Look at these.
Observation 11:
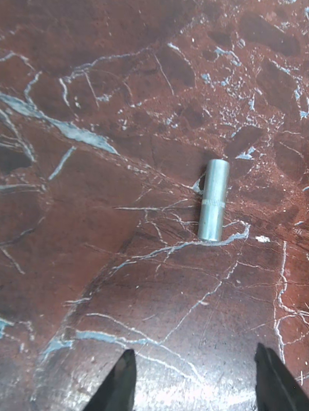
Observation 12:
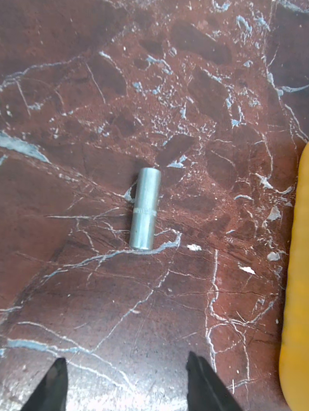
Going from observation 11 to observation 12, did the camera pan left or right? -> Right
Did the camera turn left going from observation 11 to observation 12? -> No
